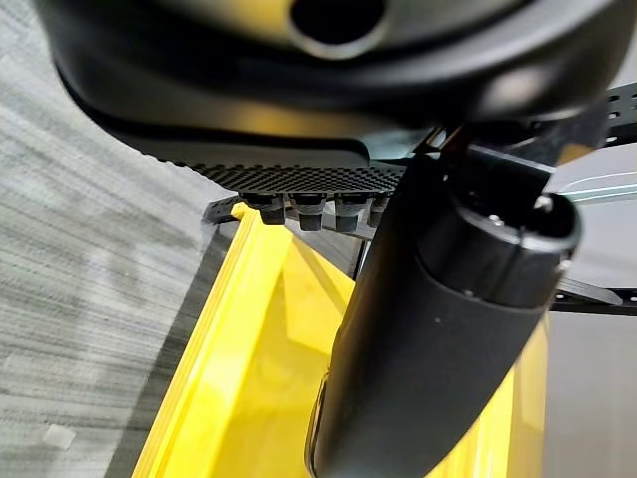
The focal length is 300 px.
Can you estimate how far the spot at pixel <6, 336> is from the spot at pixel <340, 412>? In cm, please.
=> 63cm
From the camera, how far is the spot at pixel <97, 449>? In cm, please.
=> 54cm
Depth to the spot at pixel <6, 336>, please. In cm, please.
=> 47cm
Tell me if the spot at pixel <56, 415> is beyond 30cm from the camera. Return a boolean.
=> true
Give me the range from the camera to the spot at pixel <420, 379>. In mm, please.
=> 60mm
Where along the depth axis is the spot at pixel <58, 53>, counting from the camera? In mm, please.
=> 51mm
